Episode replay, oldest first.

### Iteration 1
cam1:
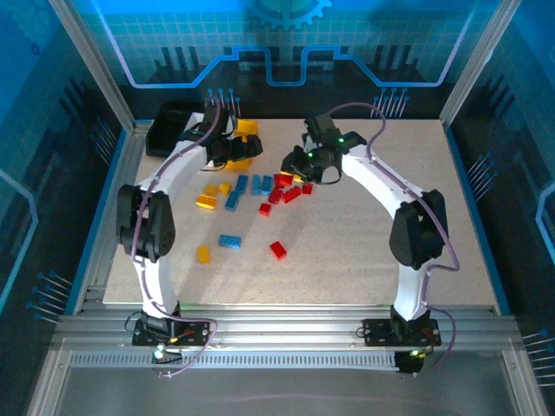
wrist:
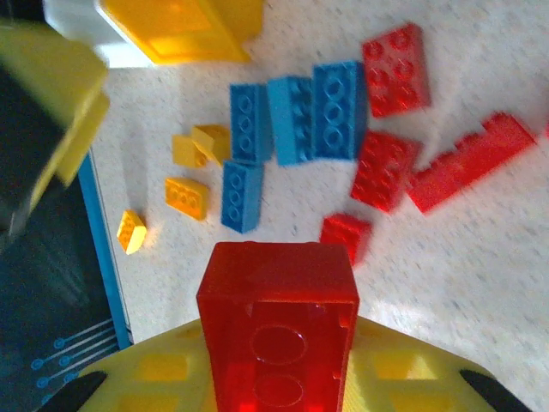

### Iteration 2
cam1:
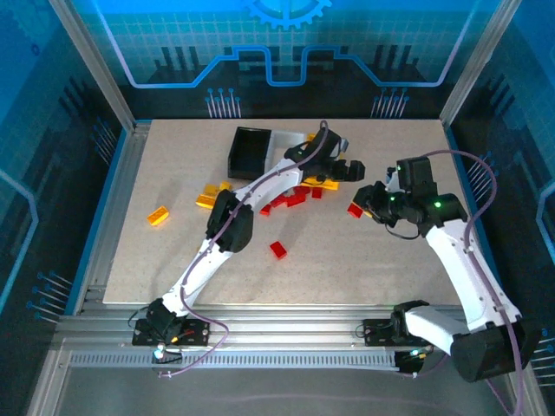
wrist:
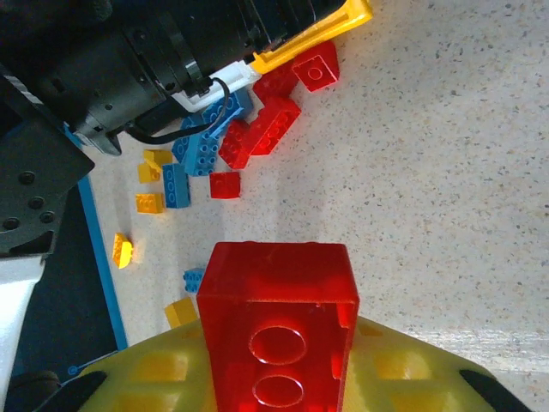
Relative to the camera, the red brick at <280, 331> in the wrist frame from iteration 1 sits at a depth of 0.078 metres.
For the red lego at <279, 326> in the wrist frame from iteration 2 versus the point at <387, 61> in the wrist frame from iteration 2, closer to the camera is the red lego at <279, 326> in the wrist frame from iteration 2.
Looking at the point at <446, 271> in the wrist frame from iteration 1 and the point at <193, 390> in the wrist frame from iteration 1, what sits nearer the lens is the point at <193, 390> in the wrist frame from iteration 1.
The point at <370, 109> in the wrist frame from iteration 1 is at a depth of 0.228 metres.
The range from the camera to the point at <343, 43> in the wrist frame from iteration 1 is 0.232 metres.
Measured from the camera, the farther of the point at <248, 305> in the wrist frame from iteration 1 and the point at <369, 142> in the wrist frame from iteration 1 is the point at <369, 142> in the wrist frame from iteration 1.
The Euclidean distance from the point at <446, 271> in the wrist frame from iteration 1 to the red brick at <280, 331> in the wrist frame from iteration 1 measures 0.184 metres.
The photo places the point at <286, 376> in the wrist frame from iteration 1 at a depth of 0.084 metres.
